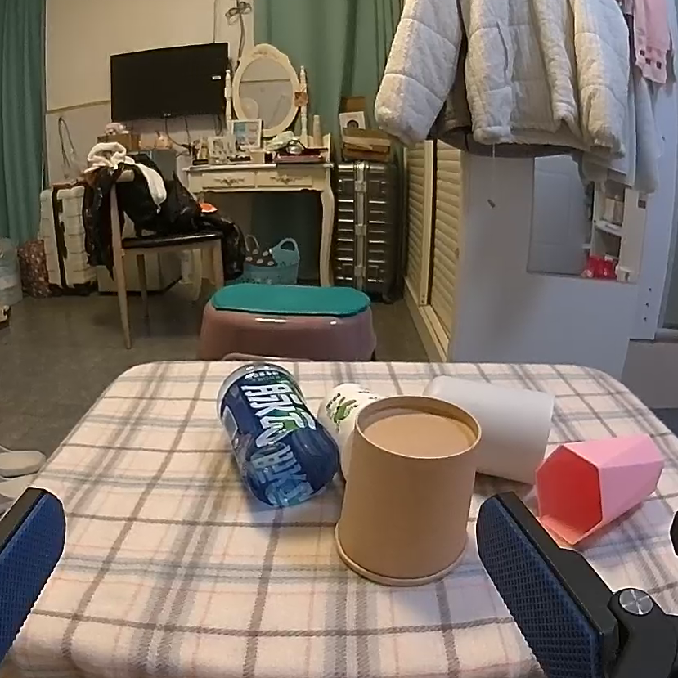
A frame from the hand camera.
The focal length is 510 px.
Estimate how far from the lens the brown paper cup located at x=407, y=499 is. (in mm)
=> 253 millimeters
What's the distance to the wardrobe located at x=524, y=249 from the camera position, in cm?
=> 124.8 centimeters
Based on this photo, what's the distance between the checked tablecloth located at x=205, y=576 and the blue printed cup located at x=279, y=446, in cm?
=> 9.6 centimeters
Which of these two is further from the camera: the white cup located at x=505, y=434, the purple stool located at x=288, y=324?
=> the purple stool
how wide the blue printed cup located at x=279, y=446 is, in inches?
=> 2.5 inches
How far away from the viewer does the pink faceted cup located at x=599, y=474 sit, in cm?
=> 25.8 centimeters
